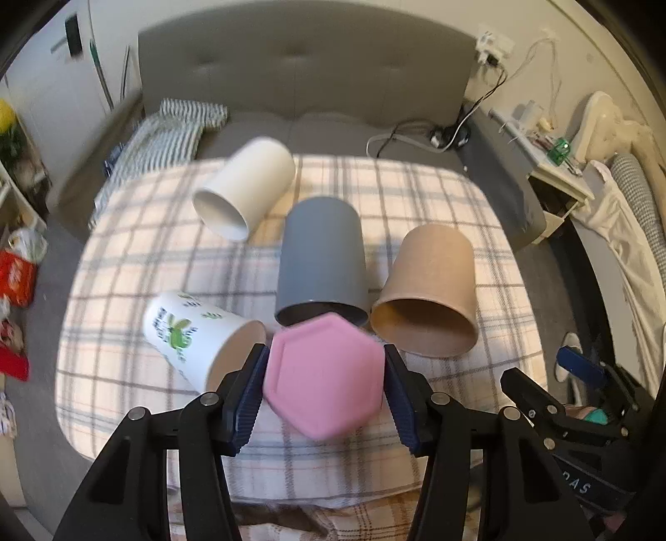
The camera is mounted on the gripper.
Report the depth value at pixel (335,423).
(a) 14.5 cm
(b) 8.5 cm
b
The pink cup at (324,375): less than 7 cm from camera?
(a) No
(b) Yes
a
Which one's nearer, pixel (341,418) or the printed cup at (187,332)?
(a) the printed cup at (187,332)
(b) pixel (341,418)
b
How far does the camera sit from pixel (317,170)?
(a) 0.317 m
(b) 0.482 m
a
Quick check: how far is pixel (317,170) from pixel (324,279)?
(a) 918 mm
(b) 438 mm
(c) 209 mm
c
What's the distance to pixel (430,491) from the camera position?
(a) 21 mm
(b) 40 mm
b
